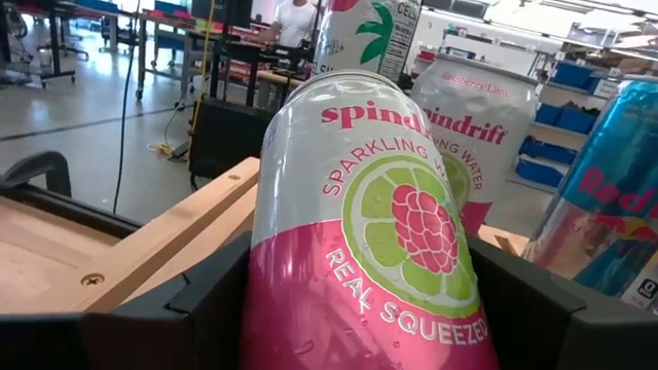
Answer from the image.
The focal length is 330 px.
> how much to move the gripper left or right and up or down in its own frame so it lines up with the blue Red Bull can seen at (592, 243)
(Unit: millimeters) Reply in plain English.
To line the gripper up with the blue Red Bull can seen at (592, 243) in its own frame, it should move 145 mm to the right and 43 mm down.
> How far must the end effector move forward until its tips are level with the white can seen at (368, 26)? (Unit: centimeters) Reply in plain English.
Looking down the gripper's axis, the fingertips are behind the white can seen at (368, 26) by 11.5 cm.
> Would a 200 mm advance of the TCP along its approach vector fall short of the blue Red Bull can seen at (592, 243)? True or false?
False.
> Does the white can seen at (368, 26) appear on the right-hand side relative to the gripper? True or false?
True.
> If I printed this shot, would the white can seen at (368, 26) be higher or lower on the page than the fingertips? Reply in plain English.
The white can seen at (368, 26) is higher in the shot.
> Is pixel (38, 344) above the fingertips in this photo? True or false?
False.
